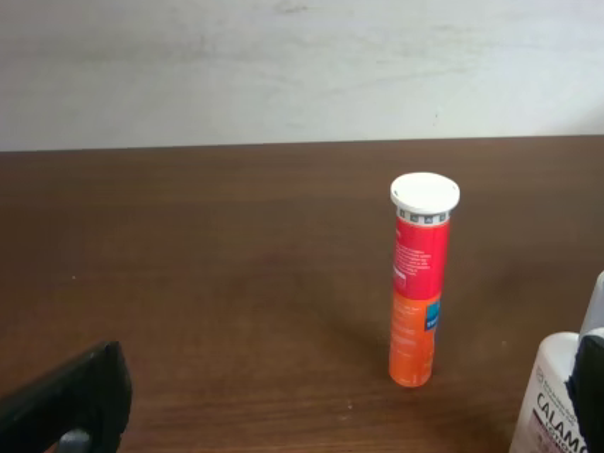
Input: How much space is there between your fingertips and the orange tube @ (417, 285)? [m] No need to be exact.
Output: 0.16m.
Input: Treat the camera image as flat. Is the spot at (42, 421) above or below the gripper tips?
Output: Below.
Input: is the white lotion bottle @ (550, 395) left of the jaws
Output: No.
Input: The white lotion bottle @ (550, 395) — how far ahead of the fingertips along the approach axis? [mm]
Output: 70mm.
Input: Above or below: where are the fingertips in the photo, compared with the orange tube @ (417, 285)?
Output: Below.
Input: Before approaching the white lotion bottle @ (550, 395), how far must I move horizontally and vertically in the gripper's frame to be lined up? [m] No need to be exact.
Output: Right 0.09m, down 0.09m.
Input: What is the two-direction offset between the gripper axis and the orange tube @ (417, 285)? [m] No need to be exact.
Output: Right 0.03m, down 0.08m.
